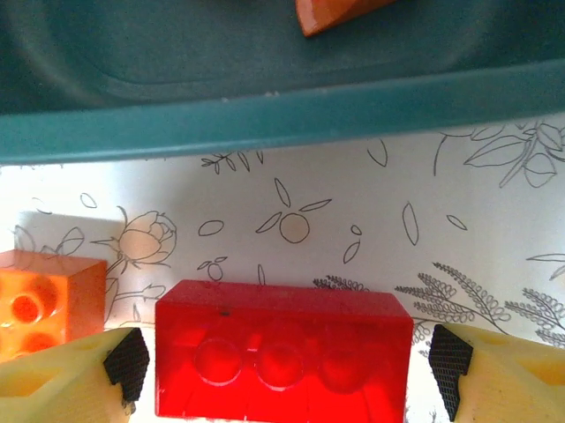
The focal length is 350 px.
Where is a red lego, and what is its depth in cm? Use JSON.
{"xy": [256, 352], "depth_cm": 8.6}
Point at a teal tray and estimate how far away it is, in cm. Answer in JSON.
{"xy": [109, 79], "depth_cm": 10.1}
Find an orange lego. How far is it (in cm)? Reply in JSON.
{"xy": [51, 294], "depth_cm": 9.0}
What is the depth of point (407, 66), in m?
0.095
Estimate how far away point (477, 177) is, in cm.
10.1
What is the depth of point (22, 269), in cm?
9.3
